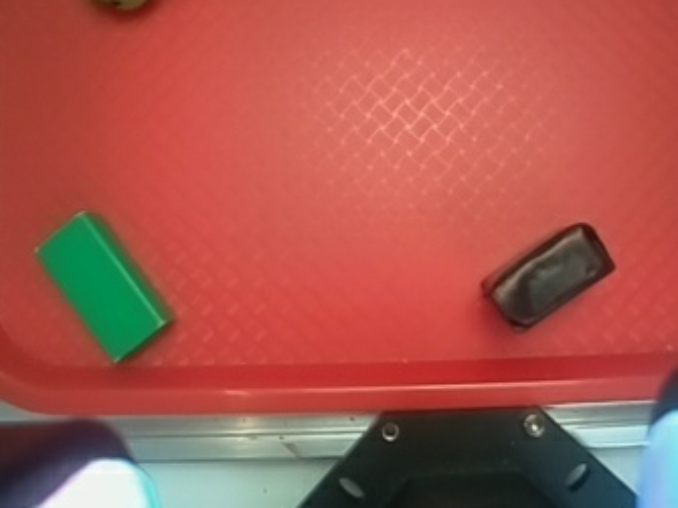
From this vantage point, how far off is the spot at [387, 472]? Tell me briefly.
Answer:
Looks like 266 millimeters.
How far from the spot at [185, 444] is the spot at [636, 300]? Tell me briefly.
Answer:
Approximately 210 millimeters.
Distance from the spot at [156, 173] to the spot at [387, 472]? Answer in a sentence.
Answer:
My estimate is 165 millimeters.
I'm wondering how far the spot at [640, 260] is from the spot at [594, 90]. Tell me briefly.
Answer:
Somewhere around 80 millimeters.
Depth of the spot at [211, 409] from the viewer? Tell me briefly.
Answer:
290 millimeters or so.
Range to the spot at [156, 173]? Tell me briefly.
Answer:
About 310 millimeters.
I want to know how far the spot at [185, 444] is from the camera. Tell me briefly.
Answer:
Estimated at 302 millimeters.
